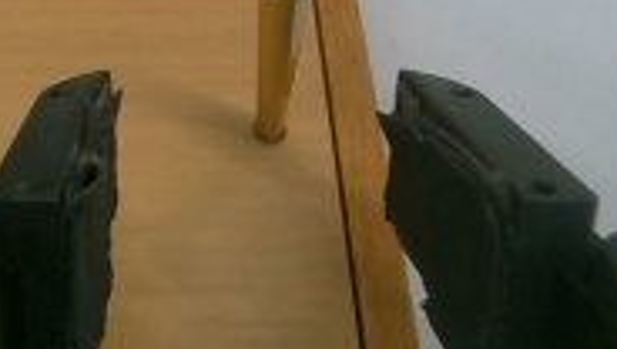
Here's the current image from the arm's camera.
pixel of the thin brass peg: (x=283, y=41)
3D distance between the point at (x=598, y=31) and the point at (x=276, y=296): 10.9 cm.
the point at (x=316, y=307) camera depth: 12.1 cm.
